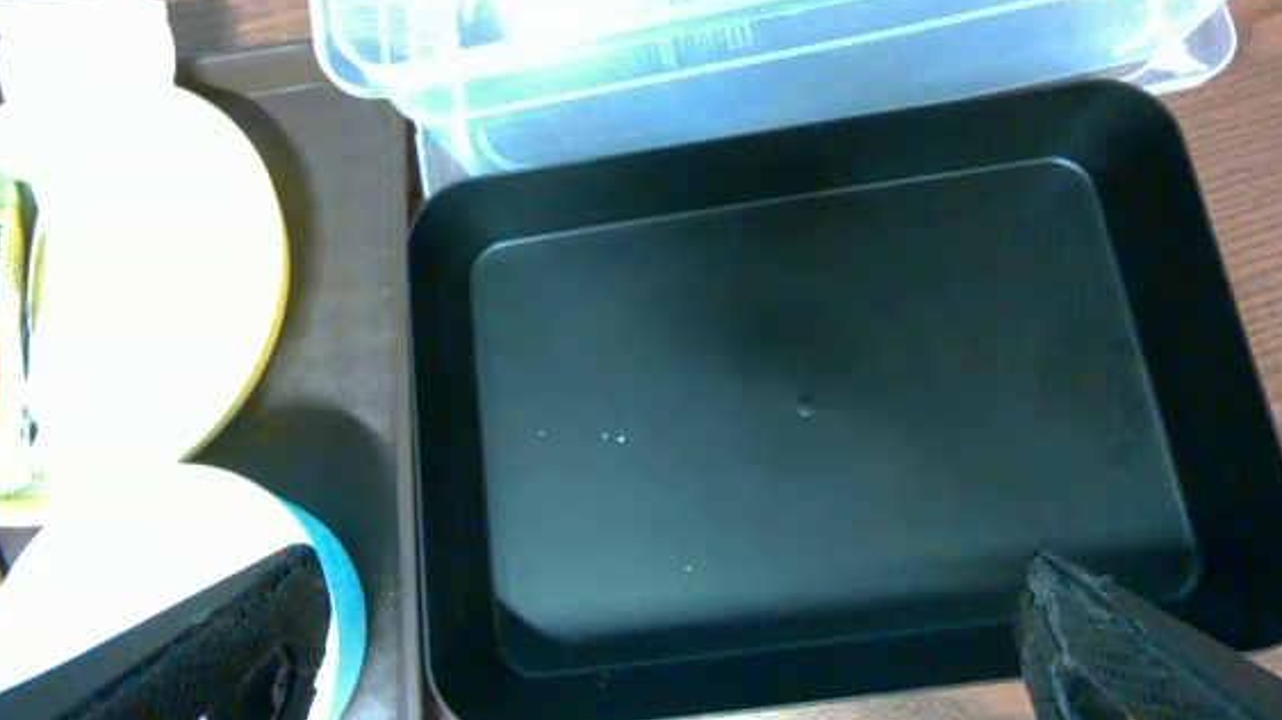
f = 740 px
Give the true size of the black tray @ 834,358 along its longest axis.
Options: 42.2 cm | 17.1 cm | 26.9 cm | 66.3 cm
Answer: 26.9 cm
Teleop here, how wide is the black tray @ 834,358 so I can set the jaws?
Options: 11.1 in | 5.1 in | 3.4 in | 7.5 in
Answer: 7.5 in
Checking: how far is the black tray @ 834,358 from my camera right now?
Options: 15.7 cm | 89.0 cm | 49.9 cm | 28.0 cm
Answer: 28.0 cm
